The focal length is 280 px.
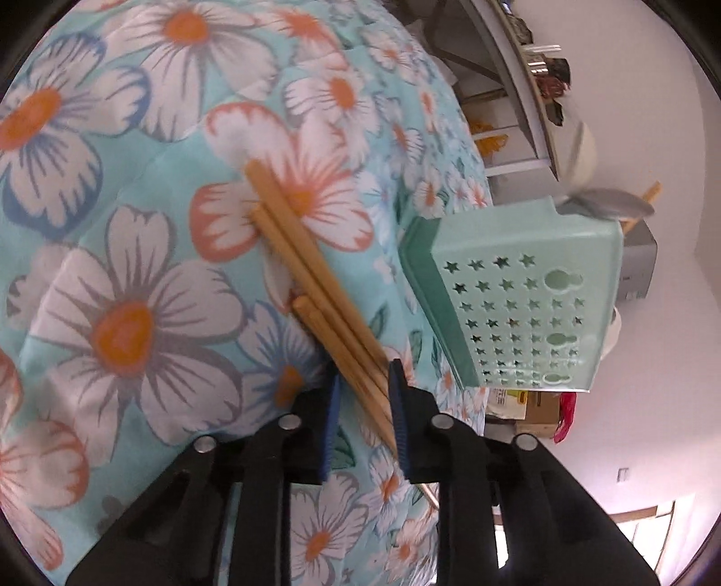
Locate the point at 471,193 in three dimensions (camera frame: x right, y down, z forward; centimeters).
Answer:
(13.3, -13.3, 29.5)

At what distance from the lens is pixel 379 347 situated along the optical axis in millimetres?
112

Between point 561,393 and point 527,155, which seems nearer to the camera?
point 561,393

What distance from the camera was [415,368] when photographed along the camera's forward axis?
0.174 meters

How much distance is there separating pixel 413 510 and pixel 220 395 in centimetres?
18.2

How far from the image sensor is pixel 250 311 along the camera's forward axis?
77 mm

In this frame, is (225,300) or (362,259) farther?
(362,259)

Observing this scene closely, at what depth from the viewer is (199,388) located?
2.43 inches

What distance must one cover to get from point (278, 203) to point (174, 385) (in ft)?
0.198

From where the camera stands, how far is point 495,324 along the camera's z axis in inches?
7.42

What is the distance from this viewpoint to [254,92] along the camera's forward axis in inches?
2.51

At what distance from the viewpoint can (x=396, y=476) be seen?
14.3cm

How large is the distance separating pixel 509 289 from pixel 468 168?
213 mm

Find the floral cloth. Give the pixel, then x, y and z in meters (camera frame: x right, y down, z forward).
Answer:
(134, 252), at (-0.053, -0.012, 0.048)

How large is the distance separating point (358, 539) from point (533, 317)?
0.177 metres

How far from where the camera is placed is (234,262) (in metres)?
0.073

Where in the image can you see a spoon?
(608, 205)

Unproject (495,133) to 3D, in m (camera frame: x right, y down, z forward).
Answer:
(0.654, -0.829, 1.045)
